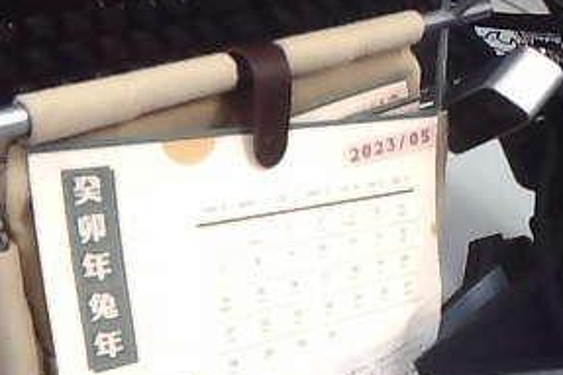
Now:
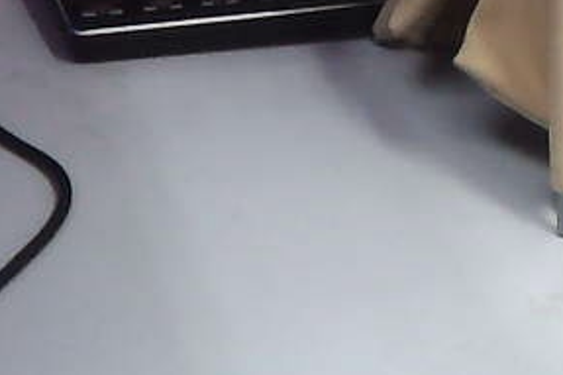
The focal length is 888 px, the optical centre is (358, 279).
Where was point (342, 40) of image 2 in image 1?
hidden
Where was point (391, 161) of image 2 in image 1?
out of view
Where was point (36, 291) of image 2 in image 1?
out of view
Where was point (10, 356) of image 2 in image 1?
out of view
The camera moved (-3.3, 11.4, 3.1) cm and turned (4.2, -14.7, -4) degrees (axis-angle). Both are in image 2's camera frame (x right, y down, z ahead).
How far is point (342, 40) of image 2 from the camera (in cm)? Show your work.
In image 1: hidden, so can't triangulate
Depth by eye ~ 39.2 cm
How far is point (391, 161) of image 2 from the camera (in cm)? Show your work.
In image 1: out of view, so can't triangulate
Depth by eye ~ 33.3 cm
